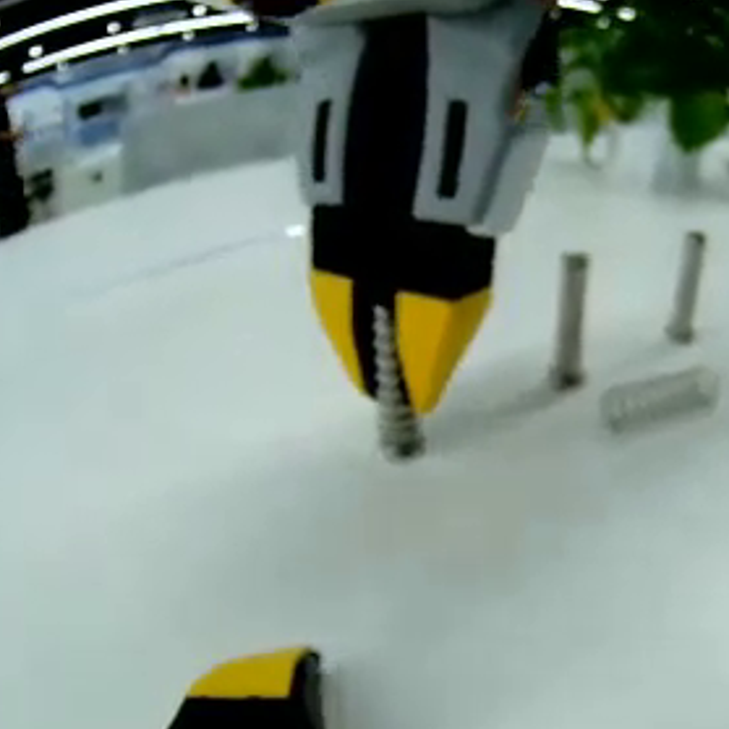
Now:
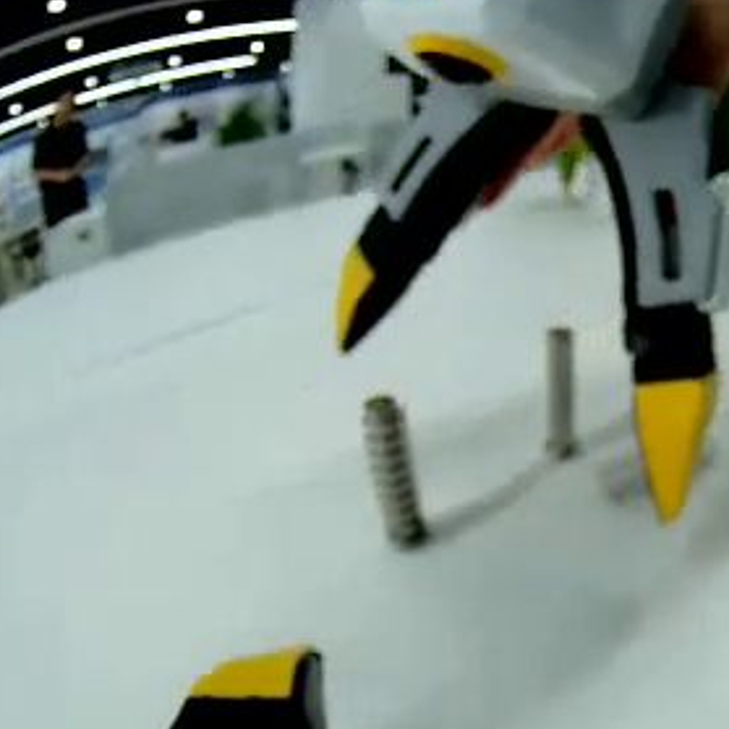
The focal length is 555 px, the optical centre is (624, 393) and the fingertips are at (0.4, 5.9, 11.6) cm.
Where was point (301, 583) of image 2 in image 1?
[295, 511]
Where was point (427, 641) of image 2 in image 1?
[418, 566]
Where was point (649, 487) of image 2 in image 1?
[651, 421]
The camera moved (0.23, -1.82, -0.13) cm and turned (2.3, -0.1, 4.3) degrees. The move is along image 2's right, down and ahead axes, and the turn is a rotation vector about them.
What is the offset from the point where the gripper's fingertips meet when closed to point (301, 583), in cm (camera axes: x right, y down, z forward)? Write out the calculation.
In image 1: (295, 511)
Lens distortion: too large to triangulate
Depth ≈ 16.6 cm
Right of the camera ≈ -11.5 cm
Down from the camera ≈ 6.8 cm
Offset = (right, down, depth) - fingertips = (-11.5, 6.8, 16.6) - (0.4, 5.9, 11.6) = (-11.9, 0.9, 5.0) cm
Between the fingers? no
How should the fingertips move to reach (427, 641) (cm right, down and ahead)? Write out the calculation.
In image 1: (418, 566)
Lens distortion: too large to triangulate
Depth ≈ 15.4 cm
Right of the camera ≈ -6.2 cm
Down from the camera ≈ 7.8 cm
Offset = (right, down, depth) - fingertips = (-6.2, 7.8, 15.4) - (0.4, 5.9, 11.6) = (-6.6, 1.9, 3.8) cm
Between the fingers? no
